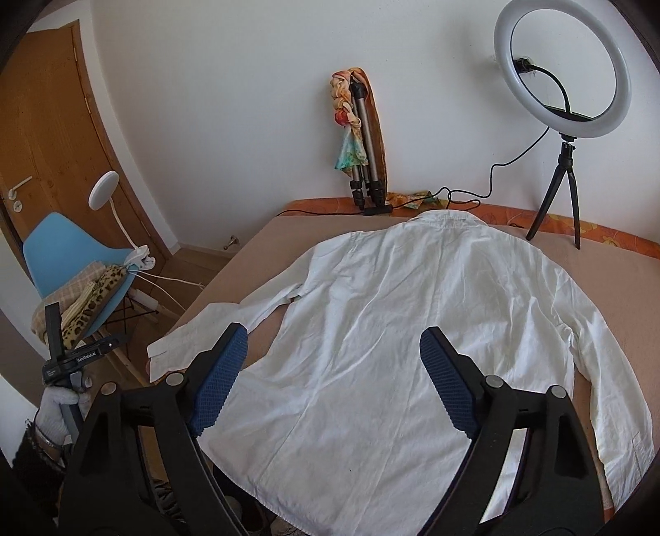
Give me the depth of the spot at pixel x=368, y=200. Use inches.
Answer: 23.6 inches.
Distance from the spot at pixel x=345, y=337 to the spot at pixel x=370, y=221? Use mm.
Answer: 300 millimetres.
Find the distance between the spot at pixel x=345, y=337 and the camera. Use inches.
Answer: 13.0 inches.
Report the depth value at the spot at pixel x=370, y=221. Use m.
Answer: 0.551 metres.
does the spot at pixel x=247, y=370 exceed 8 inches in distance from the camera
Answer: Yes.
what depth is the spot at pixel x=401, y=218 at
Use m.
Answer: 0.528 metres.
